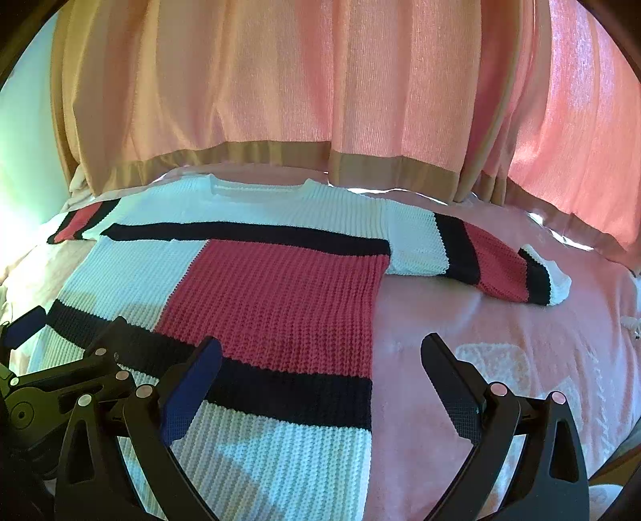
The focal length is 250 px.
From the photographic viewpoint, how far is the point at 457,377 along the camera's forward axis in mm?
75

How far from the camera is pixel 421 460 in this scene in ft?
0.492

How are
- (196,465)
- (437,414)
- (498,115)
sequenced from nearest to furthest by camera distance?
(196,465)
(437,414)
(498,115)

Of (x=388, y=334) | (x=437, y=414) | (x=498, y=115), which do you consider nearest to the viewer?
(x=437, y=414)

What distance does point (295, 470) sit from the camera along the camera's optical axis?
4.83 inches

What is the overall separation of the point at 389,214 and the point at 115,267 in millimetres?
410

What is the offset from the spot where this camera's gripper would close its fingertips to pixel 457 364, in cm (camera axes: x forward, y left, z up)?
(-4.8, -5.2, -0.1)

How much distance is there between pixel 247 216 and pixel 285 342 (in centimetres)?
22.2

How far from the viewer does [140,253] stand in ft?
0.906

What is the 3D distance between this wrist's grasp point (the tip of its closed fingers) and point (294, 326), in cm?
8.6

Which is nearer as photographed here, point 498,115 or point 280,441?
point 280,441

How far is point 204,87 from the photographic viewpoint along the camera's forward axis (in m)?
0.343

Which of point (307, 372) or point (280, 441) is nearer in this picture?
point (280, 441)

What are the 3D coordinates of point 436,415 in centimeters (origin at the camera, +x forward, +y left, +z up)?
(17.8, -10.6, -13.3)

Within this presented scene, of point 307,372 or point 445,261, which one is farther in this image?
point 445,261

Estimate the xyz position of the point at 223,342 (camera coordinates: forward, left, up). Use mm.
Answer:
(193, 83, -63)

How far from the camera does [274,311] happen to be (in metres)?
0.221

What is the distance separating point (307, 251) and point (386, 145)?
0.263 metres

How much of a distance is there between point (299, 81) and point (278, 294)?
0.385m

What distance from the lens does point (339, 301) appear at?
0.231m

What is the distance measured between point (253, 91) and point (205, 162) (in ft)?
0.645

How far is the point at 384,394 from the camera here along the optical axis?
0.641 feet

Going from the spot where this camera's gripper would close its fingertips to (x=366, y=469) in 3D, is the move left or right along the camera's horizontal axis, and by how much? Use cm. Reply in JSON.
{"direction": "right", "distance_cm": 2.9}

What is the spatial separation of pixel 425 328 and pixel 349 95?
0.364m

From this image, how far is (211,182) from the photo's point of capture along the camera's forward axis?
1.416ft

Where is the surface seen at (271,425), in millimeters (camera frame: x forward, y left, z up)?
(146, 34, -109)

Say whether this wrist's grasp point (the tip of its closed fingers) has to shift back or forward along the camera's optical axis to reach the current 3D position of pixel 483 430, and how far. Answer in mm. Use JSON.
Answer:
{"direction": "back", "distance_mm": 78}
